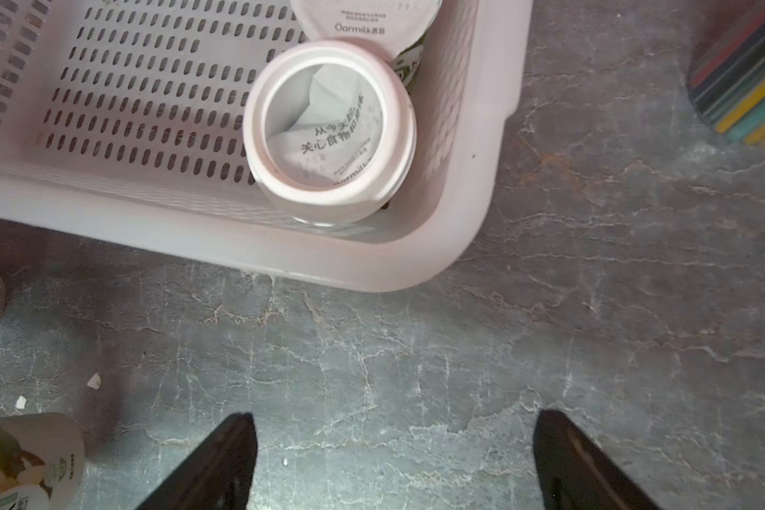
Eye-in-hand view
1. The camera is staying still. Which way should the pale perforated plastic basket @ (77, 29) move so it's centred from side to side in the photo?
Right
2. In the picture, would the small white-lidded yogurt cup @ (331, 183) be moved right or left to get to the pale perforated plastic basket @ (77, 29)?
Left
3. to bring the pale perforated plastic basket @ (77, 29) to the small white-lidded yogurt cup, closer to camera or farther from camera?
Closer
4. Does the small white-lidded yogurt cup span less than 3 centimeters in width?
No
